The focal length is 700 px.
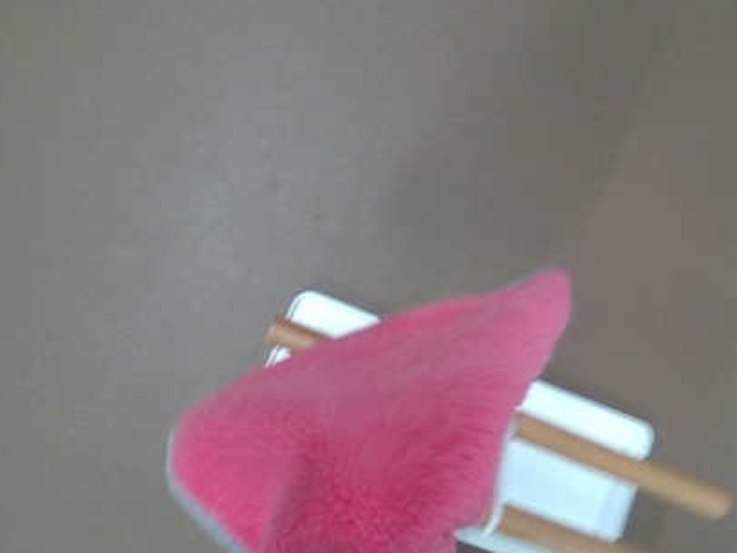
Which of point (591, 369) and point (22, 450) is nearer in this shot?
point (22, 450)

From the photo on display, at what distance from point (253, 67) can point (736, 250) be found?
0.335 m

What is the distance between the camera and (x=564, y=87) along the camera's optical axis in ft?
1.496

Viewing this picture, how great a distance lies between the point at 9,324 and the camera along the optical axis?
413 mm

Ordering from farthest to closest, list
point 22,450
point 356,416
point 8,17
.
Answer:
1. point 8,17
2. point 22,450
3. point 356,416

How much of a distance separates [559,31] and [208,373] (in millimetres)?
313

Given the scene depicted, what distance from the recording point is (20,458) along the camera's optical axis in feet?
1.326

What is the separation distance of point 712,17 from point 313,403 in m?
0.452

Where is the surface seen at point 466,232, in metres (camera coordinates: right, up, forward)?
(0.063, 0.028, 0.439)

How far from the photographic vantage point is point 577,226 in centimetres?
44.5

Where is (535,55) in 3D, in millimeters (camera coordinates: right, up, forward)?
(110, 145, 457)

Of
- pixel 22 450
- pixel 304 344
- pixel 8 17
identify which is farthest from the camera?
pixel 8 17

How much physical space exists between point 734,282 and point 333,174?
0.274m

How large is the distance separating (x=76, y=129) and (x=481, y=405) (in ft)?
1.164

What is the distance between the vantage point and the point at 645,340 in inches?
17.32

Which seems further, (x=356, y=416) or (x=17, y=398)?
(x=17, y=398)

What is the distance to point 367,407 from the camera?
0.157m

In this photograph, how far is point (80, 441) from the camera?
40.8 centimetres

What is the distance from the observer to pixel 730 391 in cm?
44.0

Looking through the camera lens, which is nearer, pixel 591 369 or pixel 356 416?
pixel 356 416

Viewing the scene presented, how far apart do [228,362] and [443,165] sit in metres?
0.179

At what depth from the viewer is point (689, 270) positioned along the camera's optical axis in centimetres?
44.8

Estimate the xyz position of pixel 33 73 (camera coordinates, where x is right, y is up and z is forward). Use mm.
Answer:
(-195, 119, 431)
